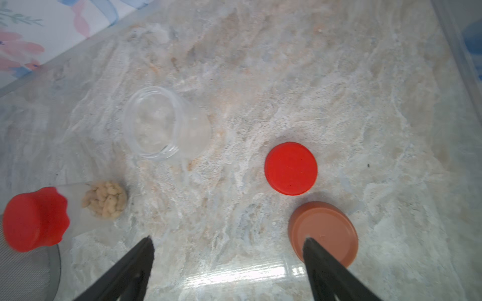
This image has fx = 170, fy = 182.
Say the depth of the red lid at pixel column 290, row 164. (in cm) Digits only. 22.6
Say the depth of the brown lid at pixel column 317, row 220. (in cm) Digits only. 22.4
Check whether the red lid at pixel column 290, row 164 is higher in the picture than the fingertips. Yes.
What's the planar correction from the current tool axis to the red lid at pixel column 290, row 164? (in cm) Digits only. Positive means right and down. (+7.8, +2.8)
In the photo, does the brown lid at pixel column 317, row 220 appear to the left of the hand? No.
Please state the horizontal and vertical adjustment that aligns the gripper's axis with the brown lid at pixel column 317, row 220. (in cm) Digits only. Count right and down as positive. (+11.4, +8.9)
